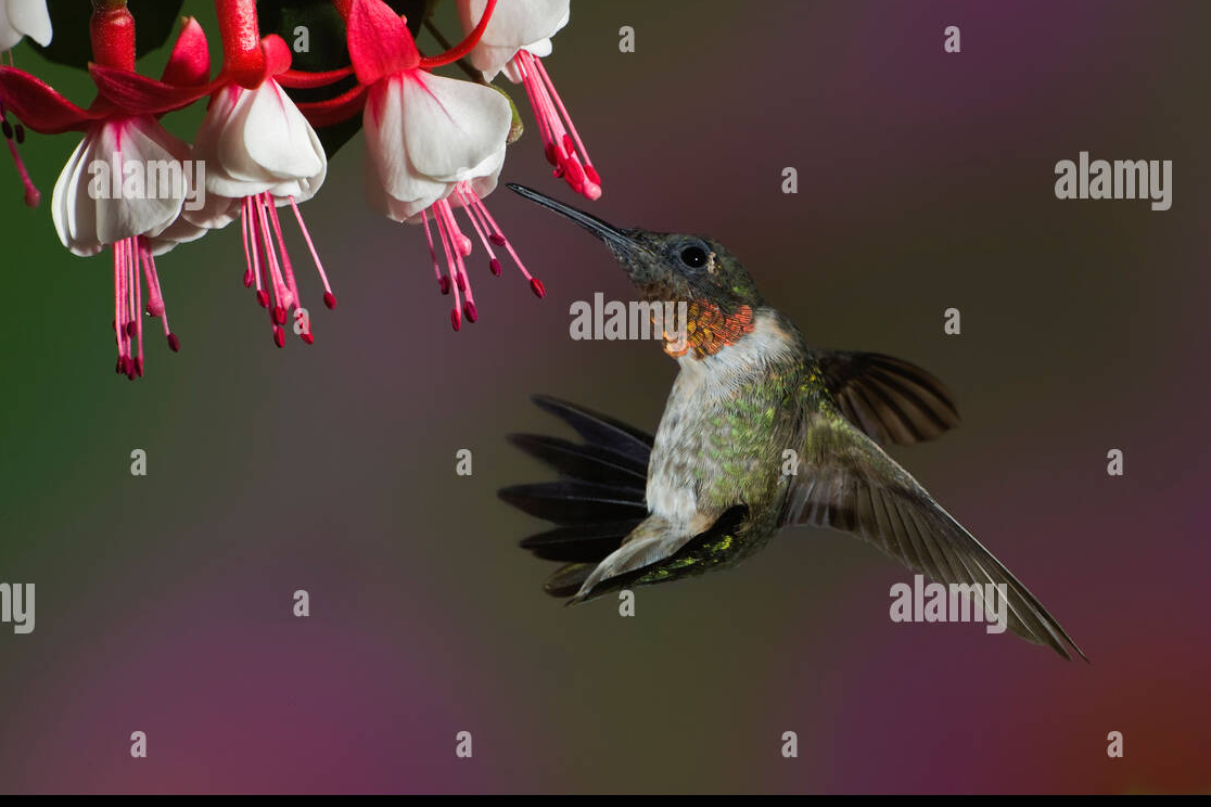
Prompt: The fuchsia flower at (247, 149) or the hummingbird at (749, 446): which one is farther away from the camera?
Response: hummingbird

